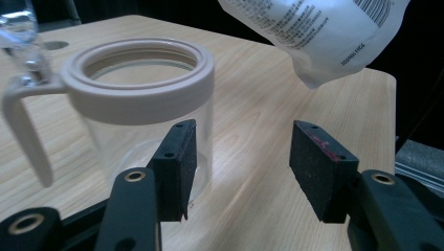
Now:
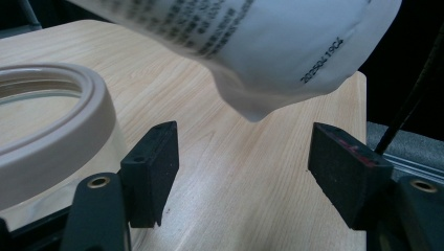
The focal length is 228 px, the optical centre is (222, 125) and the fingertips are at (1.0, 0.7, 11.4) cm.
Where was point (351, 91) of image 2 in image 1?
[381, 90]
